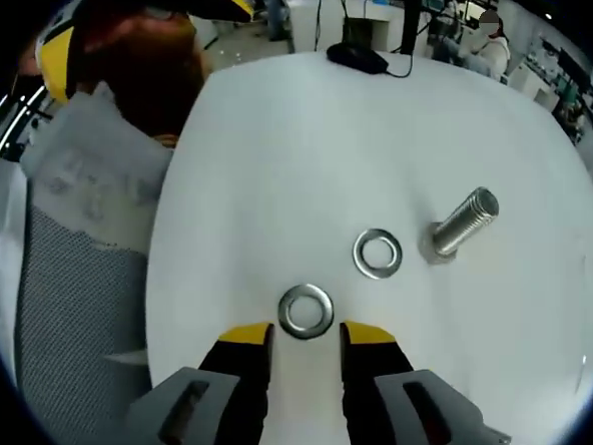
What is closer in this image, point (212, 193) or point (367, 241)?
point (367, 241)

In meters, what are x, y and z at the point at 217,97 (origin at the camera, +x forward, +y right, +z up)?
(0.263, -0.117, 0.187)

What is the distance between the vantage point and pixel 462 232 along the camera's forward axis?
0.307 feet

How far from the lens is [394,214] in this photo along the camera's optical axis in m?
0.15

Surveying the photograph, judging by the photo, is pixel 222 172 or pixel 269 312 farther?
pixel 222 172

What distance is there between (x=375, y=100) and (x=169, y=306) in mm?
301

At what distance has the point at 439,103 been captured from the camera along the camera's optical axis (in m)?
0.21

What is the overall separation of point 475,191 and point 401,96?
20.7cm

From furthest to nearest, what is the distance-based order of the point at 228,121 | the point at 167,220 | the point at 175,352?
1. the point at 228,121
2. the point at 167,220
3. the point at 175,352

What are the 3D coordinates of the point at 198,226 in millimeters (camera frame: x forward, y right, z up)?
(166, -82, -2)

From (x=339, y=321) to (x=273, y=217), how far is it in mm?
88

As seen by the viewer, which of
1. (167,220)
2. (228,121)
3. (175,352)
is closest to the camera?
(175,352)

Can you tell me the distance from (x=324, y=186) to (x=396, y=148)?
3.32 inches

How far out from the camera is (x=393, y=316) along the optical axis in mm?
118

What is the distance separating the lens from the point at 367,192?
0.525 feet

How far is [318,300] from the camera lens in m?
0.13

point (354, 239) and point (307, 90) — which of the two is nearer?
point (354, 239)

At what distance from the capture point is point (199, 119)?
24.1 cm

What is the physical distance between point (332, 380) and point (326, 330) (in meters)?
0.04

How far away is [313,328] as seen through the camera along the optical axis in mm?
122

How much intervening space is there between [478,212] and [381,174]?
0.320ft

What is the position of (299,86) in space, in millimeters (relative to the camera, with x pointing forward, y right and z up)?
(245, 3, 183)

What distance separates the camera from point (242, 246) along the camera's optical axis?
6.03 inches
